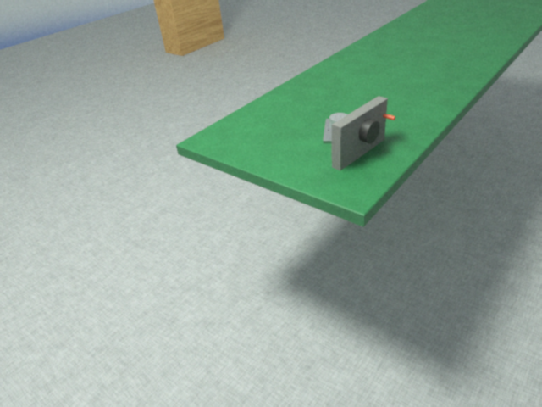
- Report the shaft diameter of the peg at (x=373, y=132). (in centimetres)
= 5
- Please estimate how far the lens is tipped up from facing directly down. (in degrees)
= 53
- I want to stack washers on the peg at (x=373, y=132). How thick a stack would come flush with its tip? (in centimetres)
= 2
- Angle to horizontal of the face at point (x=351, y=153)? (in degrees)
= 90
